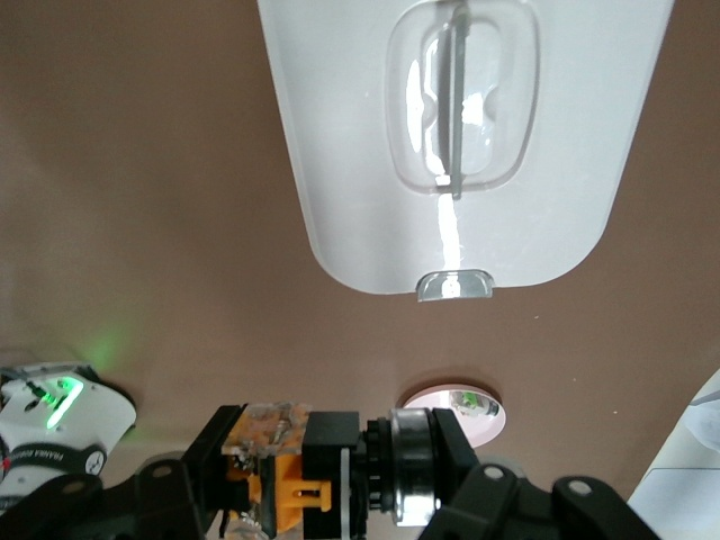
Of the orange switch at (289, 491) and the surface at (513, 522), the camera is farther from the orange switch at (289, 491).
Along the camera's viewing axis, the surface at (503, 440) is 80 cm out.
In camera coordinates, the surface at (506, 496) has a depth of 10 cm.
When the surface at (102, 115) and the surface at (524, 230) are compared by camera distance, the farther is the surface at (102, 115).
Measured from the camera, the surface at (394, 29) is 25 cm away.
